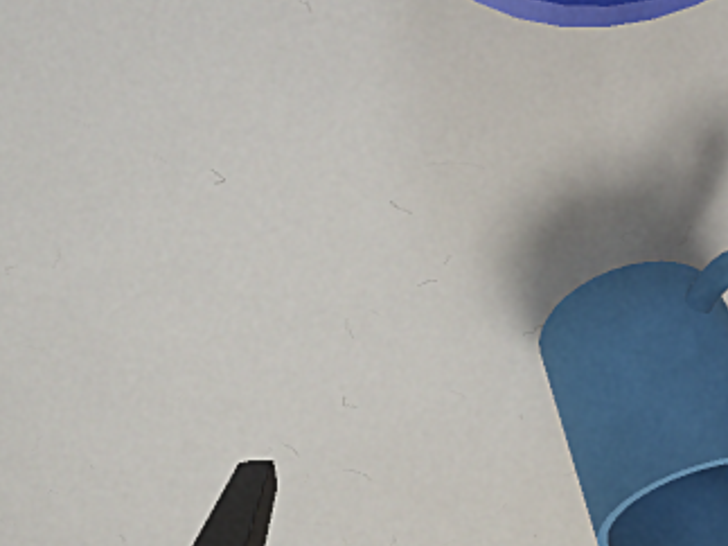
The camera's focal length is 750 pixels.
Is the mug near (677, 400) on the gripper's line, within 4.7 centimetres? Return a boolean.

False

I'm trying to aim at the spot at pixel (61, 533) — tell me the sideways and up/down shift.

Left by 17.4 centimetres, down by 16.9 centimetres

how far forward along the gripper's axis is the mug near (677, 400) relative to the finger tips

8.1 centimetres

How far is it, along the gripper's heading, from the fingertips to the spot at pixel (61, 533)?

14.2 centimetres

